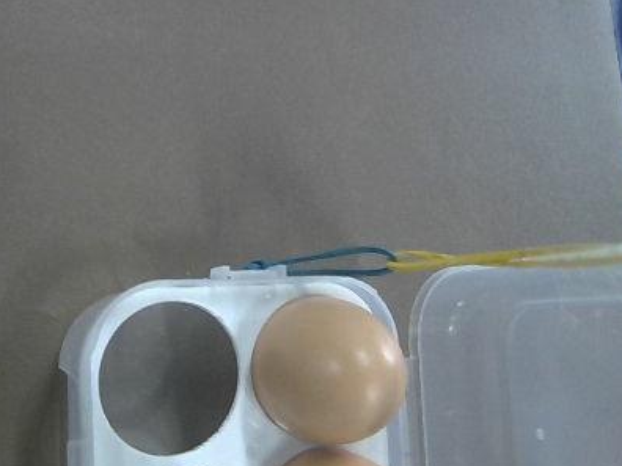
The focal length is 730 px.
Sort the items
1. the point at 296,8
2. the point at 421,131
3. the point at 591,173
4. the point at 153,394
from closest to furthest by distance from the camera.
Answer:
the point at 153,394
the point at 296,8
the point at 421,131
the point at 591,173

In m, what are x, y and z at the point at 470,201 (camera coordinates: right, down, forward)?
(0.065, -0.013, 0.311)

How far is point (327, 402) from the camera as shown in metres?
0.20

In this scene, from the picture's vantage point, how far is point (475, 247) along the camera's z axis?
1.015ft

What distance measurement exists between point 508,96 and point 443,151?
0.05 metres

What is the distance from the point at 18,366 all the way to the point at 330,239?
0.12 m

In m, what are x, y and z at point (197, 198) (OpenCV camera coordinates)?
(-0.038, -0.012, 0.244)

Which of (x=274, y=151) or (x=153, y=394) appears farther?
(x=274, y=151)

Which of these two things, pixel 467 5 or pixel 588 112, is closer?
pixel 467 5

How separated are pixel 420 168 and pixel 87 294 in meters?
0.14

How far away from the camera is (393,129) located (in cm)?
29.4

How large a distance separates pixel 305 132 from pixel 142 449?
12.6cm

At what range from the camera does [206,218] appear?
245 mm

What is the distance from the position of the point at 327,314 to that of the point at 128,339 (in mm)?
62

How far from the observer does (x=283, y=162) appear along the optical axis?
0.868 feet

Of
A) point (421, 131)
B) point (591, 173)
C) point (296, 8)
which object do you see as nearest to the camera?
point (296, 8)

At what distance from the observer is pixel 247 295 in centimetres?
21.6

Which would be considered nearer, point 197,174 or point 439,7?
point 197,174

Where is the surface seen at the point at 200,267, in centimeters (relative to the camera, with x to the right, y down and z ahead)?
(-3.7, 1.2, 24.2)

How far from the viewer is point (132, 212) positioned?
0.23 meters

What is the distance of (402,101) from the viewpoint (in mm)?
298

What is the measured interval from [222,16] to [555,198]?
17.2 centimetres

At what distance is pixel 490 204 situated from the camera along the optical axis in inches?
12.49
